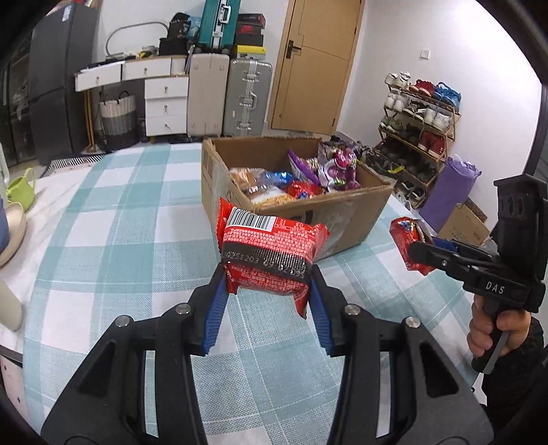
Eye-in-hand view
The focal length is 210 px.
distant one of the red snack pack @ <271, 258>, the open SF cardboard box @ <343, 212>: The open SF cardboard box
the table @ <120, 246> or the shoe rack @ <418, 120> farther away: The shoe rack
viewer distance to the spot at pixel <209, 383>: 149mm
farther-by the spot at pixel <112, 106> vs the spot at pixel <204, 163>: 1019mm
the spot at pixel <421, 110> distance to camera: 1492mm
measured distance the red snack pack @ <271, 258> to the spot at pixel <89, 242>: 309mm
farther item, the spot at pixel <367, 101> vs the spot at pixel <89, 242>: The spot at pixel <367, 101>
